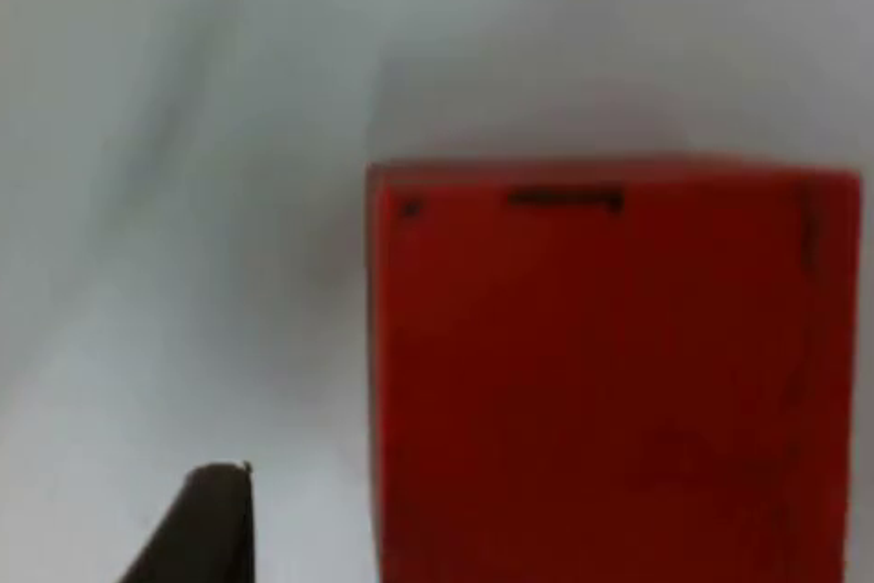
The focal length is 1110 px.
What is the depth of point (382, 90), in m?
0.166
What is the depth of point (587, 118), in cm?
16.5
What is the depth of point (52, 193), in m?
0.169
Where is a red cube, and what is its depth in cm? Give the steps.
Pixel: (614, 338)
Endpoints: (374, 403), (850, 399)
Size in the image = √((850 − 374)² + (403 − 399)²) = 476 px
Actual size ≈ 5.0 cm
Distance from the camera = focal length × actual size ÷ size in the image = 1110 × 5.0 ÷ 476 = 11.7 cm
